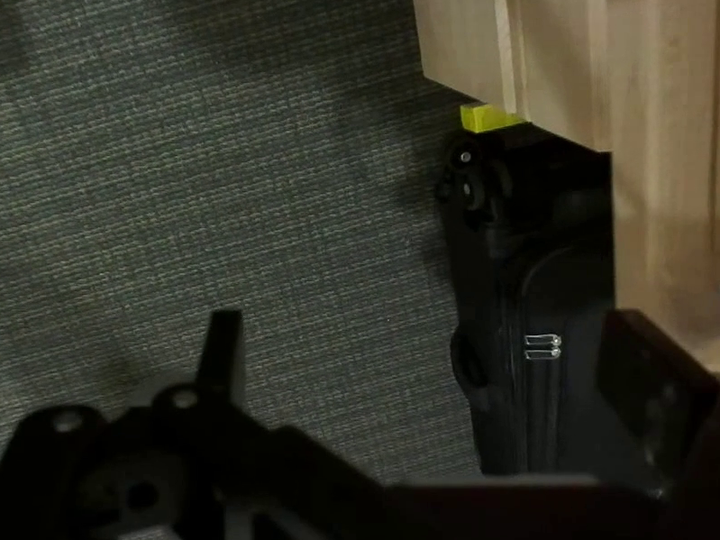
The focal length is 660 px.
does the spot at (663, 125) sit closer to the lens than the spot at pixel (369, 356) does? Yep
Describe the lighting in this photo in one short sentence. The lighting is dim, with the gripper and the right side's lower area in deep shadow.
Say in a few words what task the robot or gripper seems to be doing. Possibly reaching for a suitcase
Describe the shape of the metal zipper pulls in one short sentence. They are small, narrow, elongated loops lying side by side.
